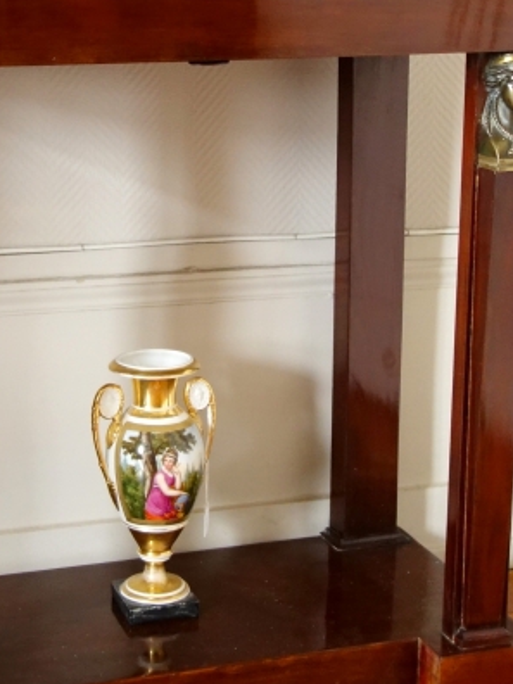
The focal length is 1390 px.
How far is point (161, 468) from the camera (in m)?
1.894
